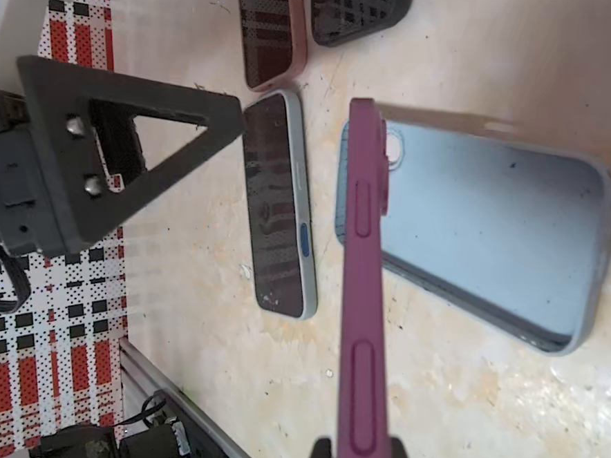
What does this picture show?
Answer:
It shows a close view of phones and phone cases on a stained, light-coloured surface, with a purple one seen edge-on and part of a dark gripper at the left.
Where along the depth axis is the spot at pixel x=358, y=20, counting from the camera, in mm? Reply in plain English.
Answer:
The spot at pixel x=358, y=20 sits about 243mm away.
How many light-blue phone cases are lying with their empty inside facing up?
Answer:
There is one.
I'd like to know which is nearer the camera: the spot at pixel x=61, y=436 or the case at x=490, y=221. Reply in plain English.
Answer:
The case at x=490, y=221.
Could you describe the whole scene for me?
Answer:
A worn, pale surface holds several phones or phone cases, including an open light-blue case lying with its inside facing up. A purple phone or case is seen edge-on in front of it, and a dark triangular gripper part reaches in from the left. Red, black and white checkered material runs along the left side.
